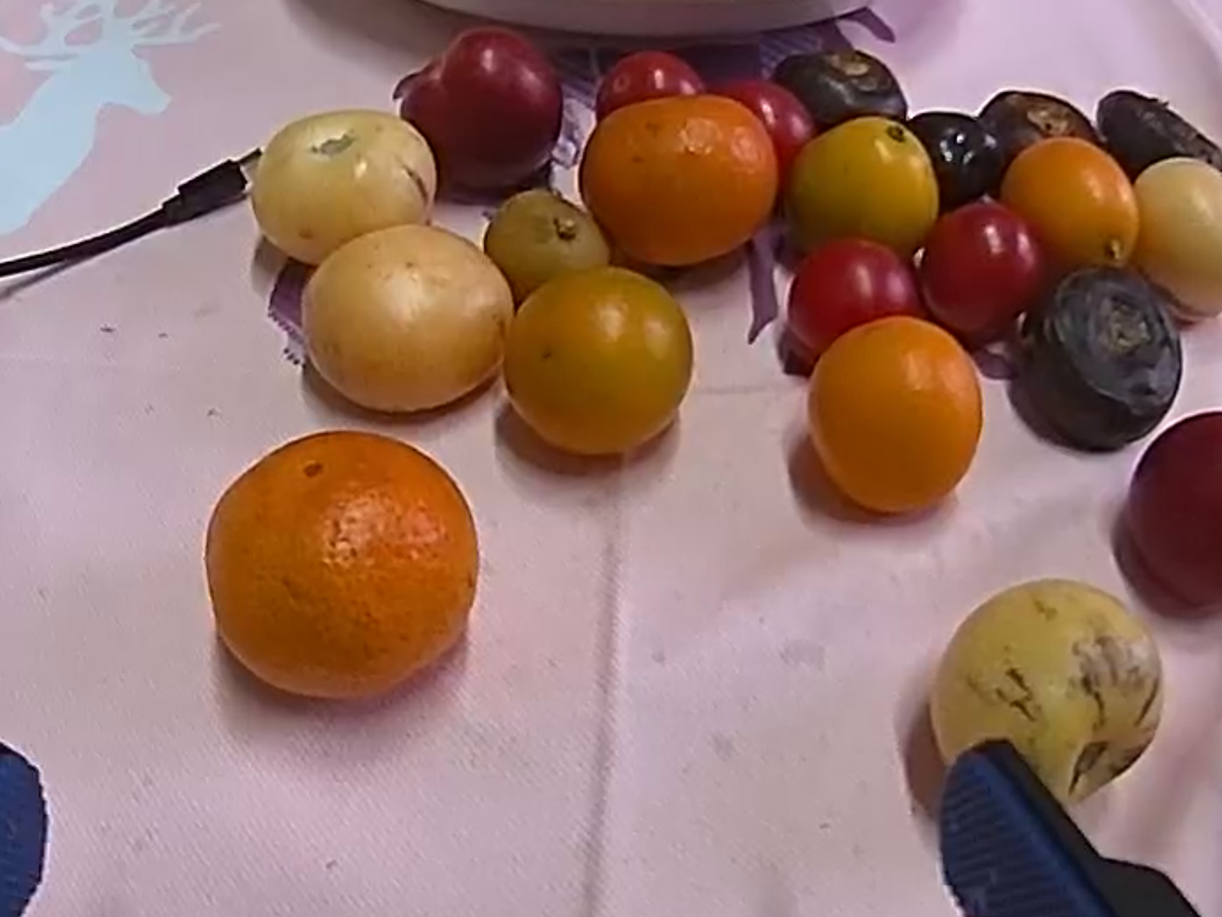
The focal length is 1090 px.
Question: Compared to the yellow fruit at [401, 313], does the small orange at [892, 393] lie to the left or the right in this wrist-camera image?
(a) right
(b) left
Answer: (a) right

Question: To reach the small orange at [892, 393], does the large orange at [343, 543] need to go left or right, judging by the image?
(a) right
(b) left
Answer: (a) right

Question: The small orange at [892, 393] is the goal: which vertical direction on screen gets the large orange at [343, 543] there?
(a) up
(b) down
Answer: (a) up

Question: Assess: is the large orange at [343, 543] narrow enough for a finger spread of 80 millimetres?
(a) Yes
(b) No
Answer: (a) Yes

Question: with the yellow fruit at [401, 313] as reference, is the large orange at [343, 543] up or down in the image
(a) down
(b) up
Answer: (a) down

